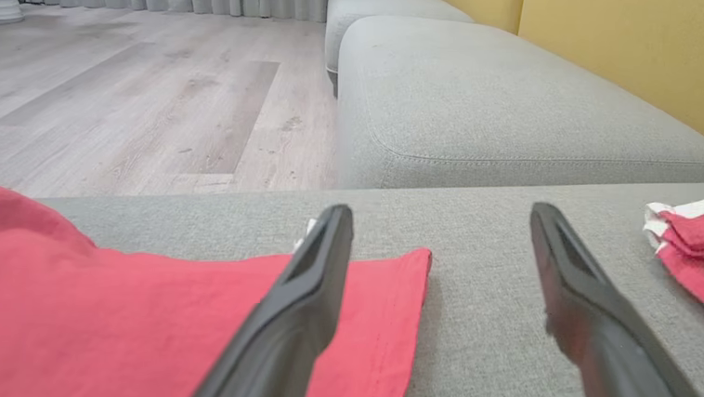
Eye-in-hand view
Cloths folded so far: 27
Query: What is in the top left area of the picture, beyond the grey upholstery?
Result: It is a floor of pale, greyish wood planks.
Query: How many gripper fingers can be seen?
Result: There are two gripper fingers.
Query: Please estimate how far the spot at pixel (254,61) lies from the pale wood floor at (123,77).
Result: 0.554 meters
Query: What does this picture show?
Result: A gripper's two dark fingers reach over a grey upholstered surface with red fabric on it, with a yellow-backed seat and a wood floor beyond.
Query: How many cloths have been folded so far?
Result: 27 cloths
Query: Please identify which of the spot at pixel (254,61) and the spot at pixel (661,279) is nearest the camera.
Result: The spot at pixel (661,279)
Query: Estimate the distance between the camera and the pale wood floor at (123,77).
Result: 1.929 meters
